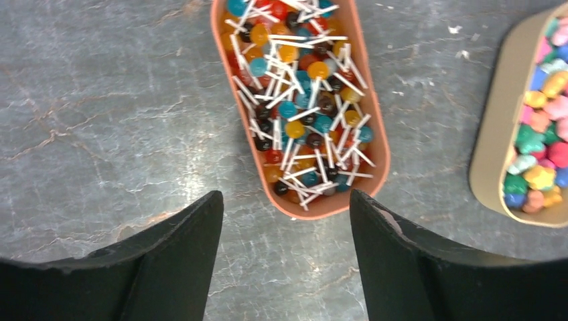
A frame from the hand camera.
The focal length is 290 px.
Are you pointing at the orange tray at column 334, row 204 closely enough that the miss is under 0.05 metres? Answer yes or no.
no
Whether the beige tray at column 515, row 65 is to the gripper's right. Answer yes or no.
yes
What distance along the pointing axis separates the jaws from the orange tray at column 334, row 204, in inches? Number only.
1.7
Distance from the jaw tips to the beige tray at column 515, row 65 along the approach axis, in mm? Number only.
138
